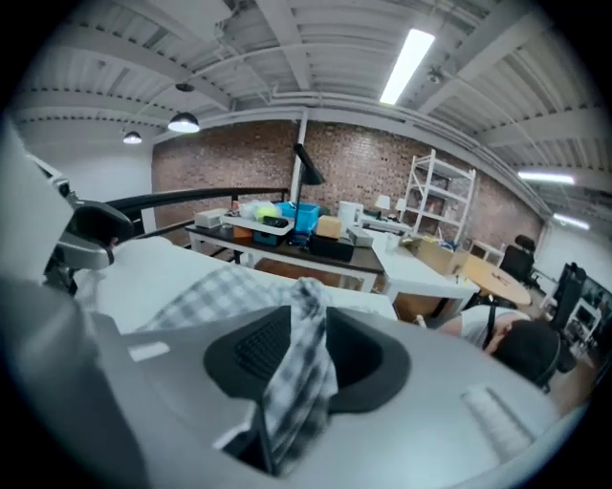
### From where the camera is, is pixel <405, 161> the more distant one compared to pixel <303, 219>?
Yep.

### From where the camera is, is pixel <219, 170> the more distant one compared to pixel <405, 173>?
Yep.

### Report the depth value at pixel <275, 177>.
About 2.79m.

